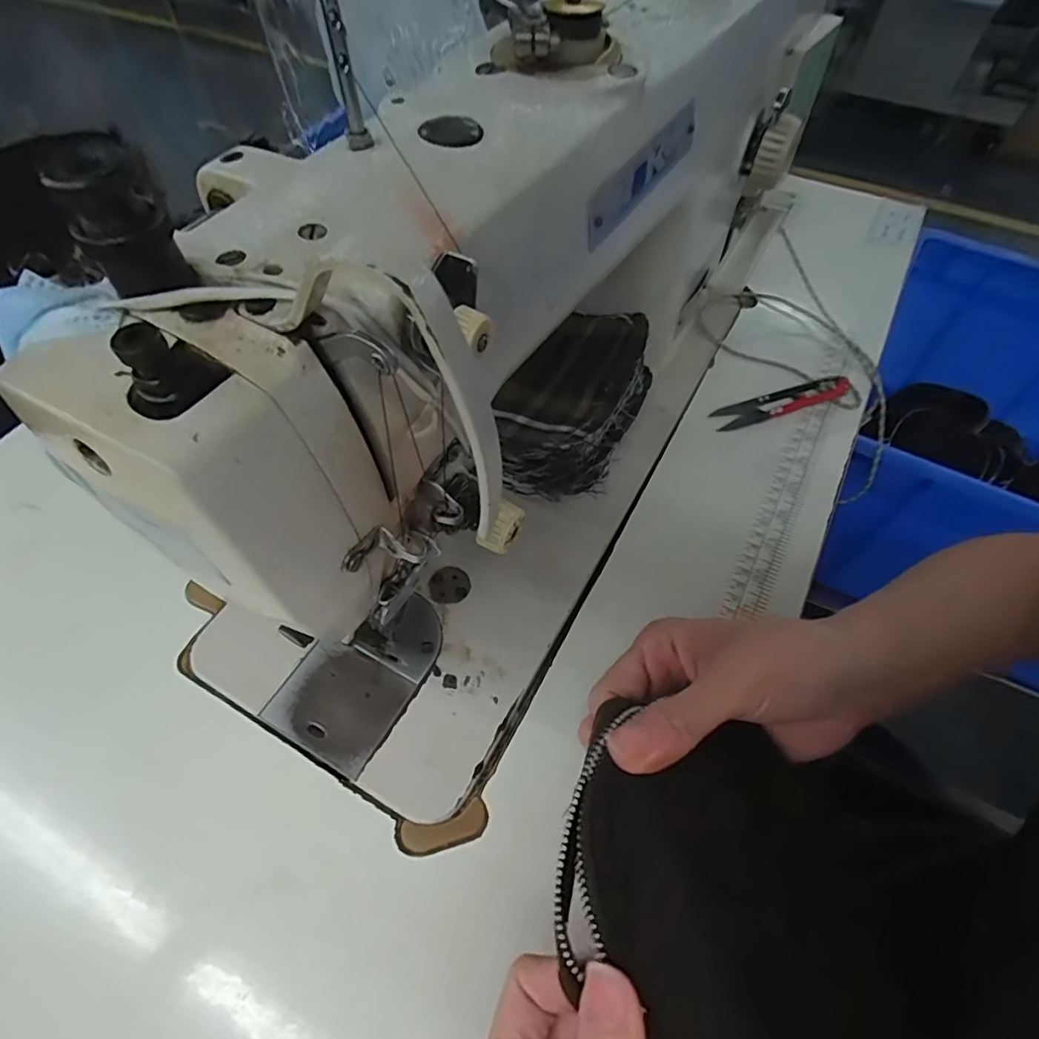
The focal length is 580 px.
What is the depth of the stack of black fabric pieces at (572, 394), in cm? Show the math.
Endpoints: (573, 312), (573, 495)
Physical size ≈ 11.6 cm
Size in the image = 495 - 312 = 183 px
Distance from the camera = focal length · physical size / size in the image = 580 · 11.6 / 183 = 36.8 cm
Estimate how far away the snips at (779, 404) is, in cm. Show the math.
Endpoints: (711, 417), (848, 379)
Physical size ≈ 10.1 cm
Size in the image = √((848 - 711)² + (417 - 379)²) = 142 px
Distance from the camera = focal length · physical size / size in the image = 580 · 10.1 / 142 = 41.3 cm
